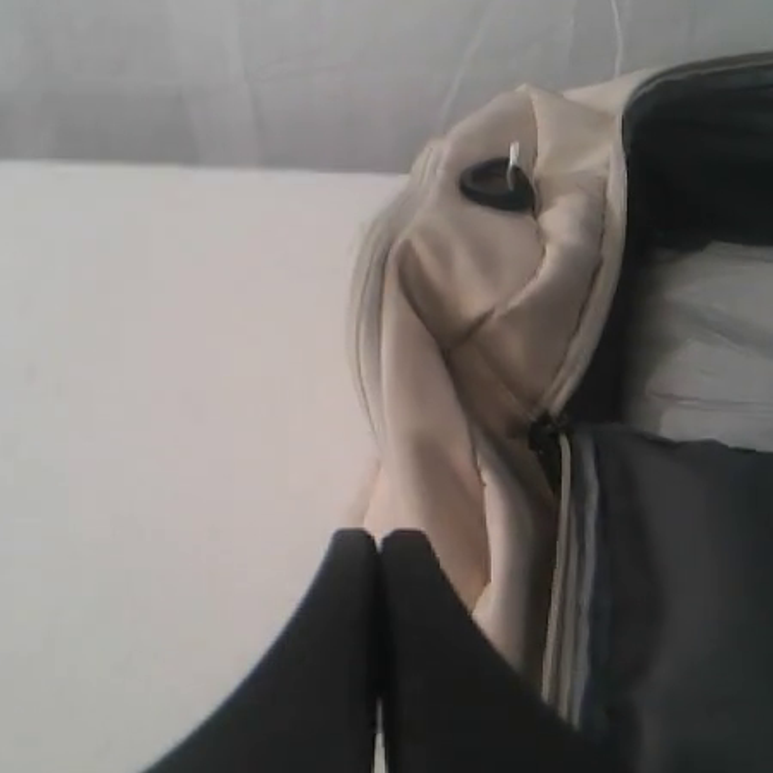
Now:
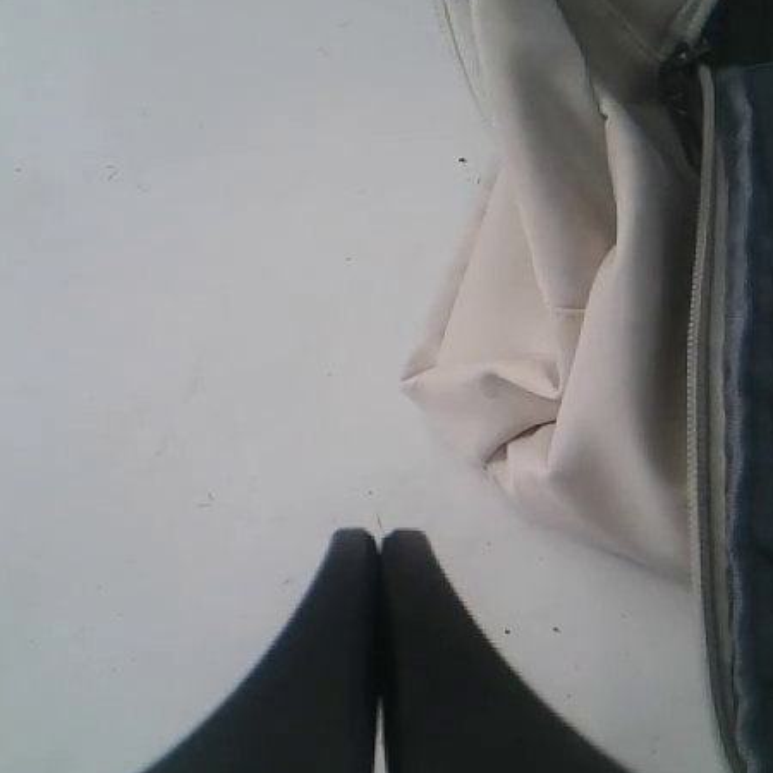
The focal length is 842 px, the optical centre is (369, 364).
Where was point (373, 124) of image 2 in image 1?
[291, 341]
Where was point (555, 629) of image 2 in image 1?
out of view
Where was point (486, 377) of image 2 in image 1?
hidden
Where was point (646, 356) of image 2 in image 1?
hidden
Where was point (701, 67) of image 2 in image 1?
[561, 436]
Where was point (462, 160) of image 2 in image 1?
hidden
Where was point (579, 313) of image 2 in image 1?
hidden
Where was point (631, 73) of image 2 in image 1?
[507, 424]
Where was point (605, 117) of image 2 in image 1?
[485, 483]
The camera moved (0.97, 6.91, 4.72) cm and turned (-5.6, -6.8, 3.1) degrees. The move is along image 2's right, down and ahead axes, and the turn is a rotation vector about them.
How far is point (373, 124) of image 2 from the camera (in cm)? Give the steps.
Same point in image 1: (291, 341)
Lens distortion: small
Corrected for the turn = (291, 341) rotated by (5.6, 6.8, -3.1) degrees = (388, 260)
Disparity in y = 260 − 124 = 136 px
Pixels from centre = 260 − 364 = -104 px
Depth = (focal length × move down − pixels from centre × move ahead) ÷ disparity = (842 × 6.91 − (-104) × 4.72) ÷ 136 = (5818.22 − (-490.88)) ÷ 136 = 6309.1 ÷ 136 = 46.4 cm
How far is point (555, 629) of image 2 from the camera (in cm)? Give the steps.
Same point in image 1: out of view, so can't triangulate
Depth ≈ 24.7 cm
